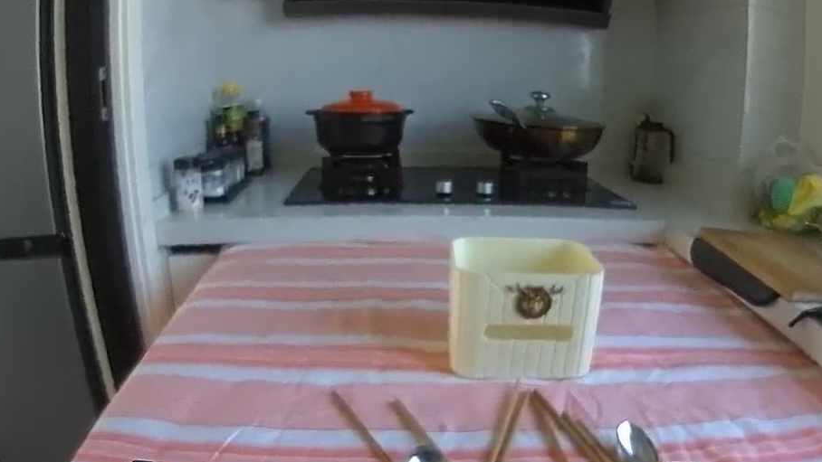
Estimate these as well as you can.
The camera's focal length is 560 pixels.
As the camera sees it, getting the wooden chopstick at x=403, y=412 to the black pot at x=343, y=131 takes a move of 13.7cm left, 49.8cm up and 65.6cm forward.
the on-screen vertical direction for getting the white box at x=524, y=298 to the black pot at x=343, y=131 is up
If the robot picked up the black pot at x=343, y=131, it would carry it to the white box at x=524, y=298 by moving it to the right in the frame.
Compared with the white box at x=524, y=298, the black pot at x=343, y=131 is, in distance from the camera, farther.
